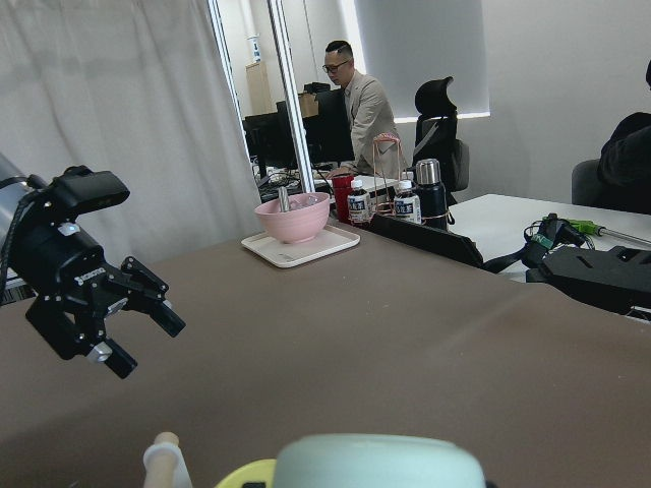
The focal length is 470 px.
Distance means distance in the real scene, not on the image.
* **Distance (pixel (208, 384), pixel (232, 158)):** 1.4 m.
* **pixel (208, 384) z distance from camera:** 0.6 m.
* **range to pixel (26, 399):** 0.7 m.
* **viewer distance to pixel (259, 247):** 1.2 m.
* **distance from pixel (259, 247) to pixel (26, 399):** 0.6 m.
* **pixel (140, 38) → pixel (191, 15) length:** 0.2 m.
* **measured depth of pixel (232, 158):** 1.9 m.
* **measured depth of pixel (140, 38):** 1.7 m.
